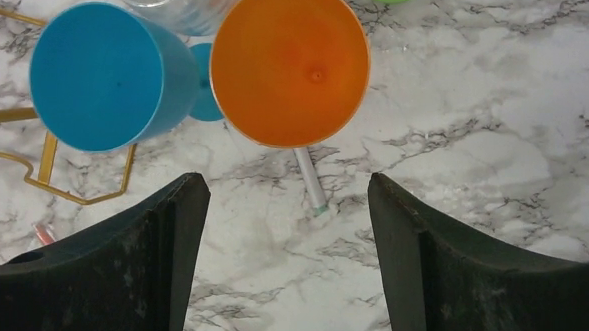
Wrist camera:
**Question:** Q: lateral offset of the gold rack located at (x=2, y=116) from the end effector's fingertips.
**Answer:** Centering the tool tip on the gold rack located at (x=2, y=116) calls for a sideways translation of 22.2 centimetres to the left.

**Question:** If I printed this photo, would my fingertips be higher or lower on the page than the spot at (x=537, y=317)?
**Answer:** The fingertips are higher in the photo.

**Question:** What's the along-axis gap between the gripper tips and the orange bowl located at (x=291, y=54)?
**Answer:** Moving straight along its axis, the tool tip reaches the level of the orange bowl located at (x=291, y=54) after 13.7 centimetres.

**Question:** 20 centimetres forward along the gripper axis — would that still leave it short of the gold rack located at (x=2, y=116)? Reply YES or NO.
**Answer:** NO

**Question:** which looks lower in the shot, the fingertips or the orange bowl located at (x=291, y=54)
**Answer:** The fingertips are lower in the shot.

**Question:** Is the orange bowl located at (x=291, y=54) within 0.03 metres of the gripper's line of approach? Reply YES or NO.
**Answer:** NO

